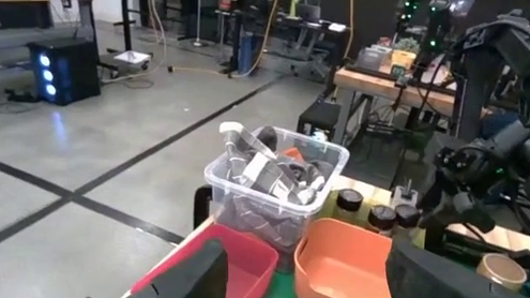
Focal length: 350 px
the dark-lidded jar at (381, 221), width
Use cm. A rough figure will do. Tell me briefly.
The real-world width of the dark-lidded jar at (381, 221) is close to 5 cm.
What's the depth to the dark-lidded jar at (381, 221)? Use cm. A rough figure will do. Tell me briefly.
Along the camera's viewing axis, the dark-lidded jar at (381, 221) is 57 cm out.
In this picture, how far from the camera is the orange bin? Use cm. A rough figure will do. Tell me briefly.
Measured from the camera, the orange bin is 60 cm away.
